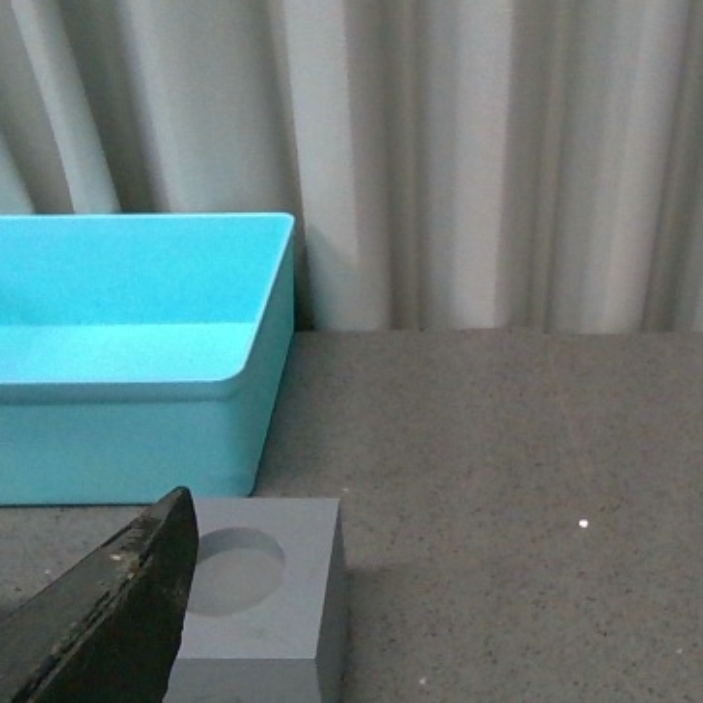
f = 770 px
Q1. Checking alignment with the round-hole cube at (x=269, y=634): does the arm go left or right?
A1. Left.

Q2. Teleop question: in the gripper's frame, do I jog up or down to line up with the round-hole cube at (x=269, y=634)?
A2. Down.

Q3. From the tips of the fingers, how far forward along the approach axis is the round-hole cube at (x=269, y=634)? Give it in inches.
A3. About 5.1in.

